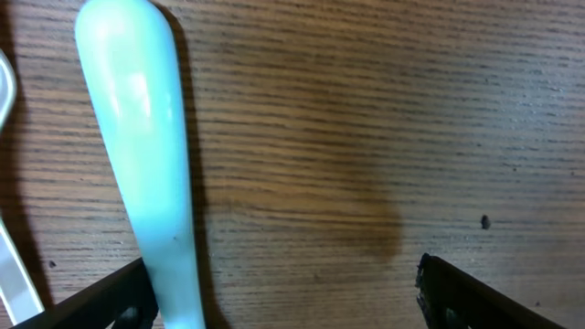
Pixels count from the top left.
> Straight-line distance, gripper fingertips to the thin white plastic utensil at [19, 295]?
roughly 8.8 cm
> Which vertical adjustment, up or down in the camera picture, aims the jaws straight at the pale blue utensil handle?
Up from the camera's view.
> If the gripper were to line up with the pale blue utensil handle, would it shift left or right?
Left, that's it.
